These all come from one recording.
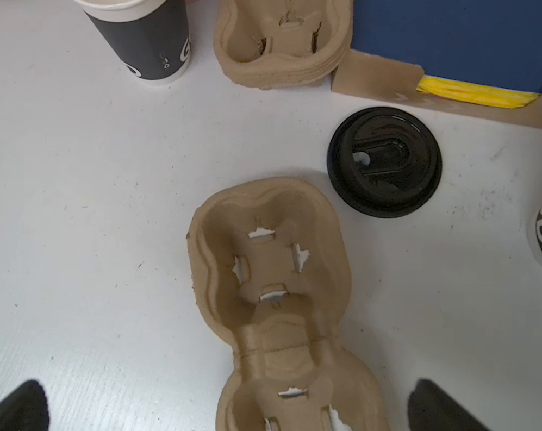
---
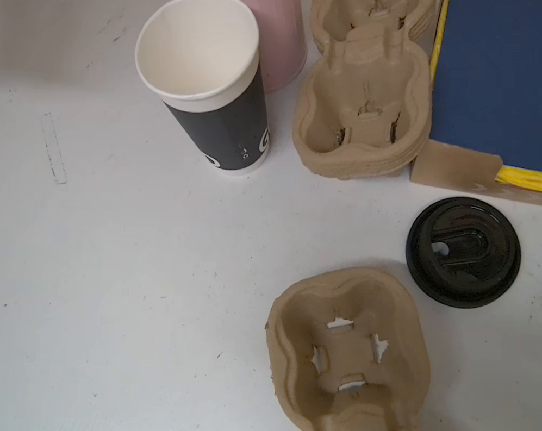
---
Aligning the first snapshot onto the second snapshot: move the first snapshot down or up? down
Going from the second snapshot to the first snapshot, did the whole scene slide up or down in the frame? up
